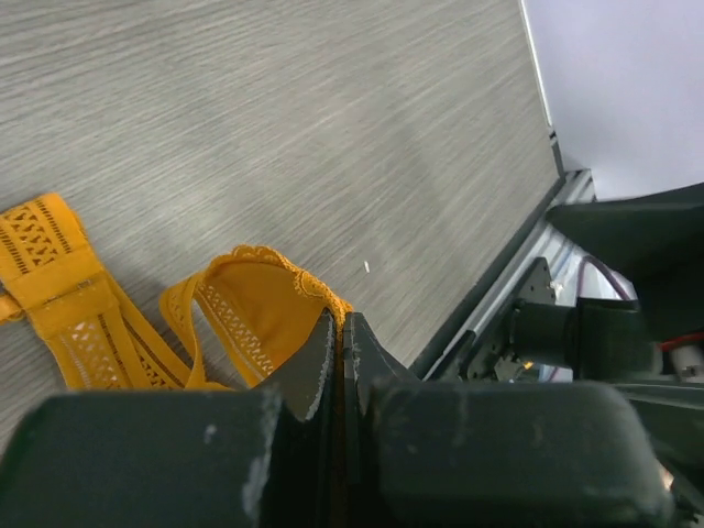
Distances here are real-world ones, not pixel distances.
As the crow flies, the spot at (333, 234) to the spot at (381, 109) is 4.2 inches.
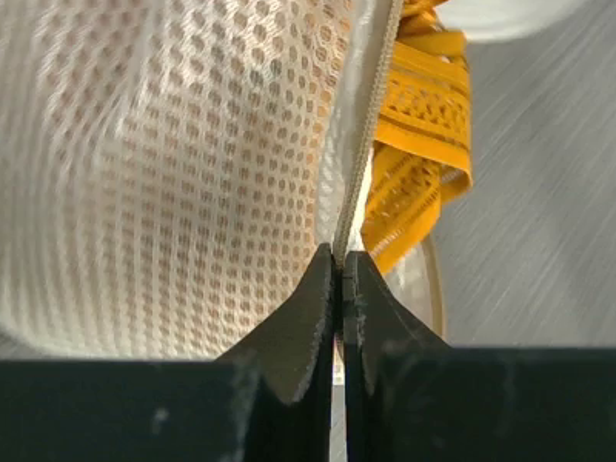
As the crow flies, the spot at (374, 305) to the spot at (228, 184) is 3.1 inches.
